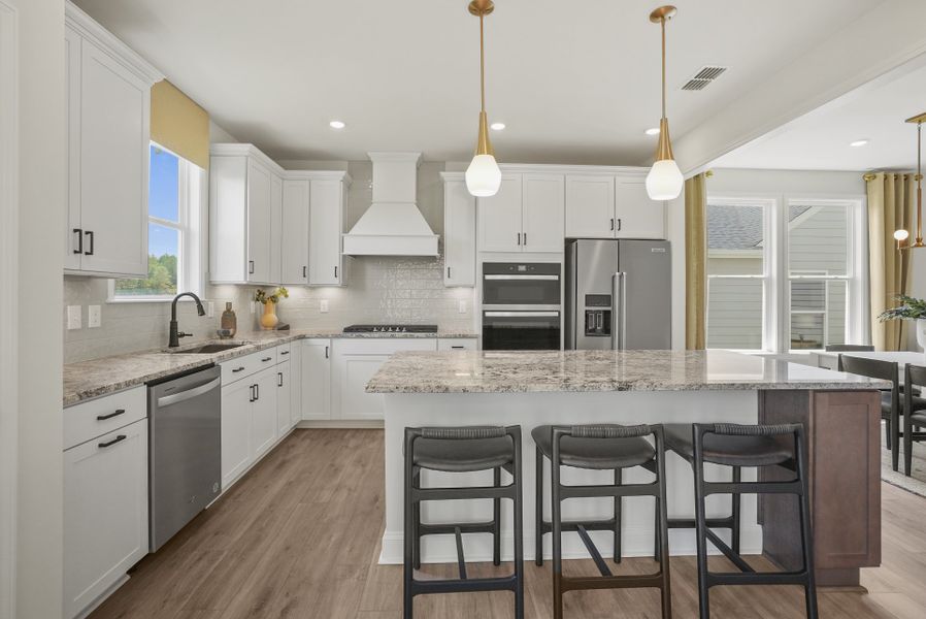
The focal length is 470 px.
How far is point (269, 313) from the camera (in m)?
4.496
